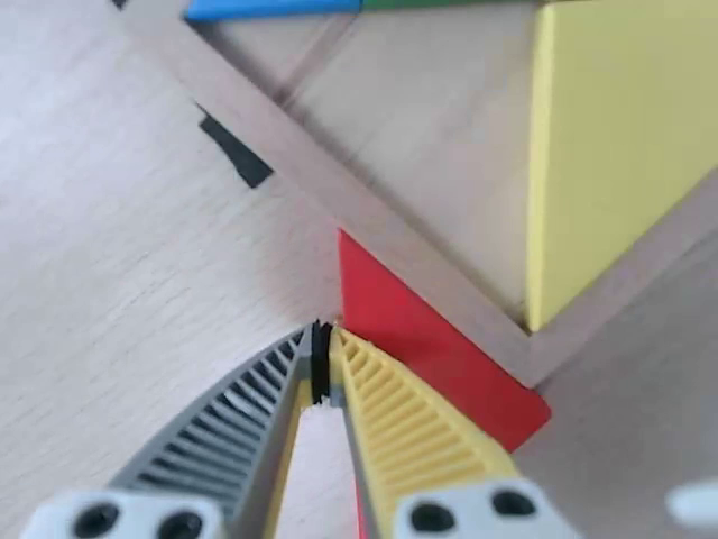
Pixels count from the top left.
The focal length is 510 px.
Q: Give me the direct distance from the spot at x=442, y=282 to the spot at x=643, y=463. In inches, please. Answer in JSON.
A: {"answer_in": 3.0}
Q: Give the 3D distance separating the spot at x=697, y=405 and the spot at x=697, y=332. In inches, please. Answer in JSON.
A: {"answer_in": 0.8}
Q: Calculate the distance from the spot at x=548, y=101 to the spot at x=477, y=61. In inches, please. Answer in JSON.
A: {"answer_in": 0.7}
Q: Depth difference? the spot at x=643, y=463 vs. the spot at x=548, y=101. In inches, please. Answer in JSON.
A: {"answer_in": 1.1}
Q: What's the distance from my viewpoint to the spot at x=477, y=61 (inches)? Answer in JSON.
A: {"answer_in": 4.3}
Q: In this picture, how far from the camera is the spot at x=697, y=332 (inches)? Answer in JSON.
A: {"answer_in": 4.9}
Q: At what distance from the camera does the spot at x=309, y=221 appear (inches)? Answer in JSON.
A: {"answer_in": 4.8}
